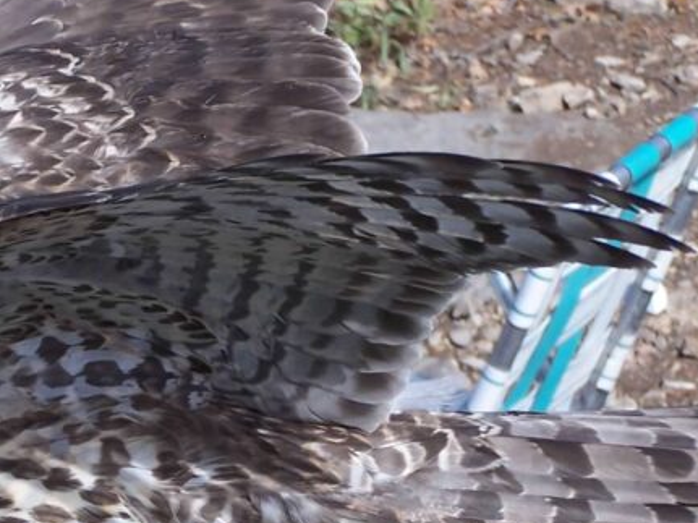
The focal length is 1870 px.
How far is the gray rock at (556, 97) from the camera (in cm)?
763.7
